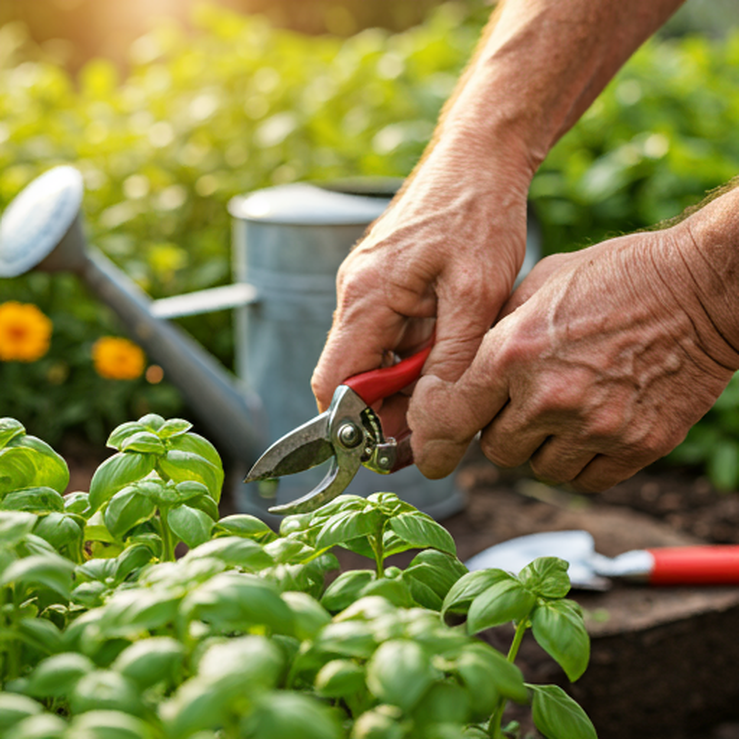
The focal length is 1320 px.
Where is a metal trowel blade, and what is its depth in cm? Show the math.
Position in the image: (546, 549)
Edge pixels: (468, 560), (596, 556)
Size in pixels = sqrt((596 - 468)^2 + (560 - 556)^2) = 128 px
Real size: about 10.1 cm
Distance = focal length * real size / size in pixels = 1320 * 10.1 / 128 = 104.2 cm
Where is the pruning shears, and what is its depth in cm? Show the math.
Position in the image: (344, 438)
Edge pixels: (270, 508), (430, 350)
Size in pixels = sqrt((430 - 270)^2 + (508 - 350)^2) = 225 px
Real size: about 12.9 cm
Distance = focal length * real size / size in pixels = 1320 * 12.9 / 225 = 75.7 cm
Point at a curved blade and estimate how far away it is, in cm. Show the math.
Position in the image: (324, 488)
Edge pixels: (279, 514), (360, 462)
Size in pixels = sqrt((360 - 279)^2 + (514 - 462)^2) = 96 px
Real size: about 5.5 cm
Distance = focal length * real size / size in pixels = 1320 * 5.5 / 96 = 75.6 cm
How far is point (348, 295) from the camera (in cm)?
77.7
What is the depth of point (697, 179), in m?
1.339
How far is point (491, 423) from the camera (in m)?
0.774
